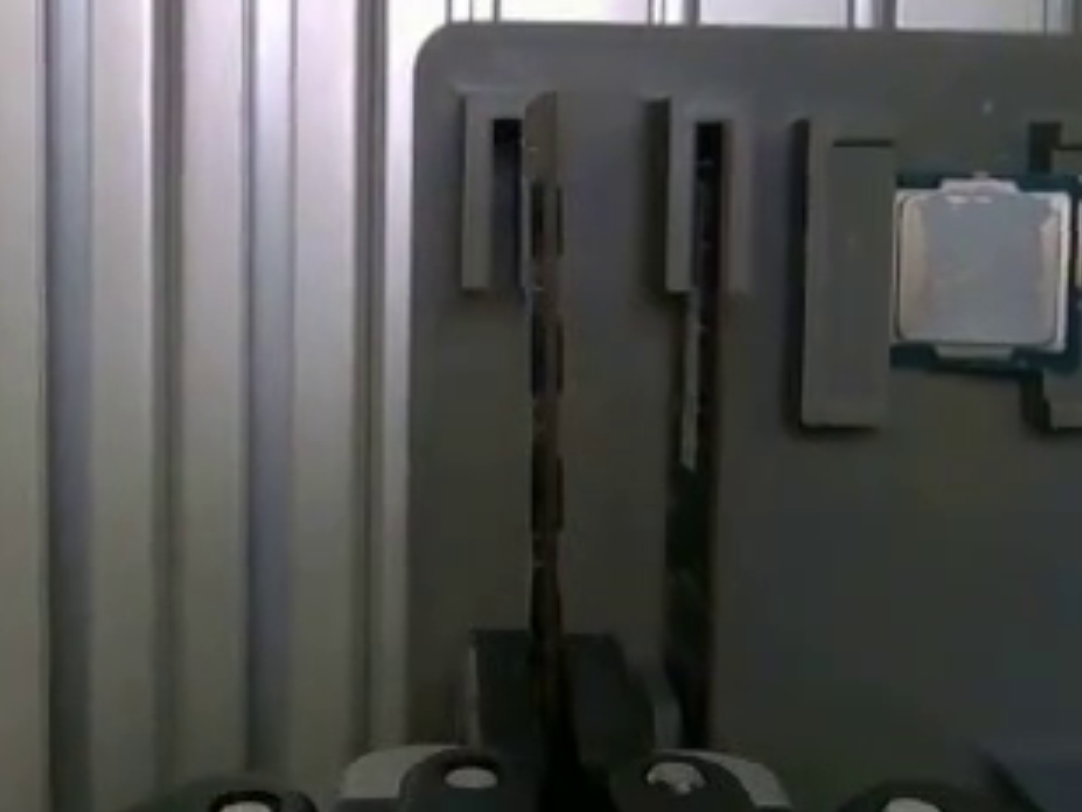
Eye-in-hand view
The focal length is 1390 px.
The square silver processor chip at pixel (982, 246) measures 3.2cm across.
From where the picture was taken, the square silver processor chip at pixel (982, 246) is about 25.6cm away.
